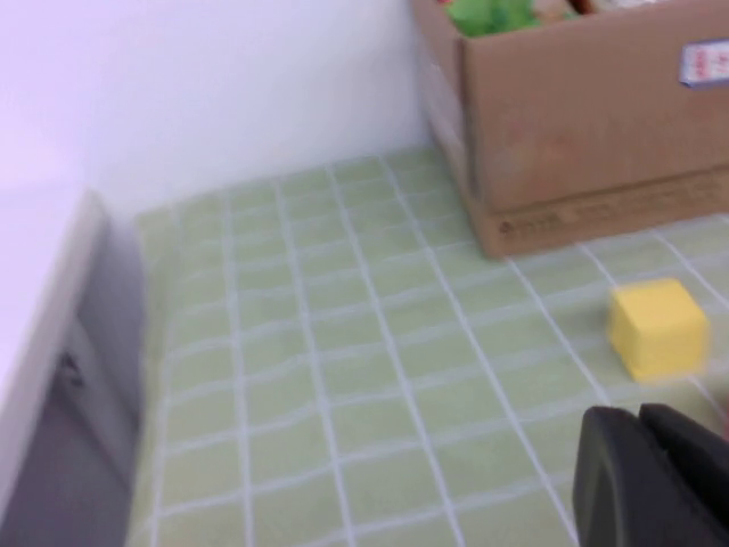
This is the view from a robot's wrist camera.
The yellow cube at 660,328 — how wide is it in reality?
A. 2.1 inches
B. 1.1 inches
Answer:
A.
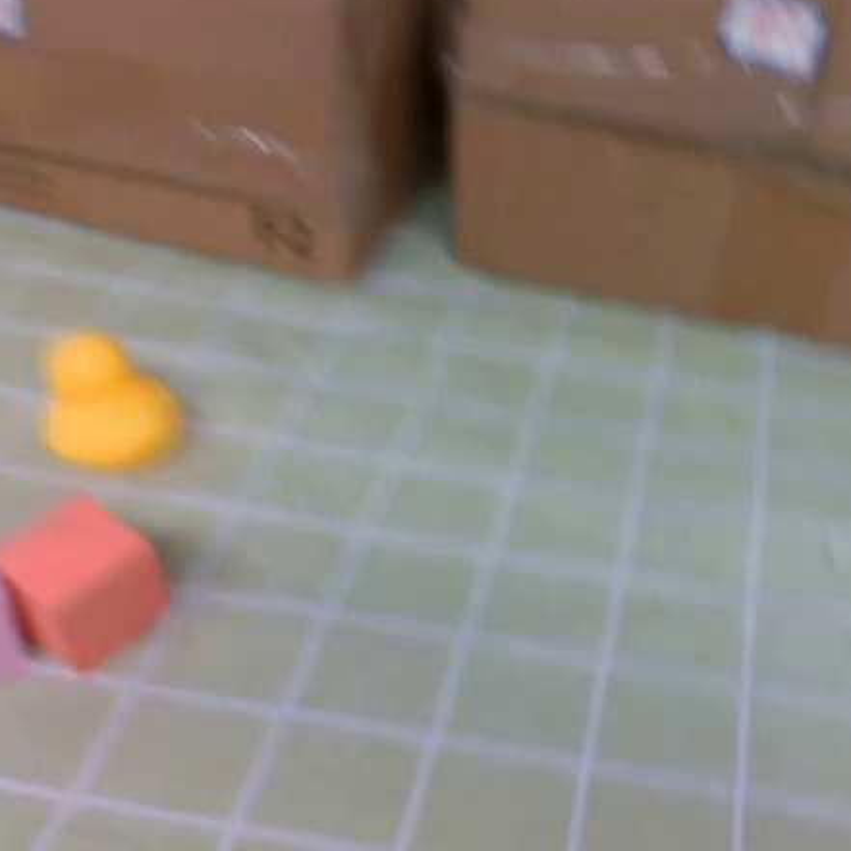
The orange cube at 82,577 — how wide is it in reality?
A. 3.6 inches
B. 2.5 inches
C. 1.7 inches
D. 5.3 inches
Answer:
C.
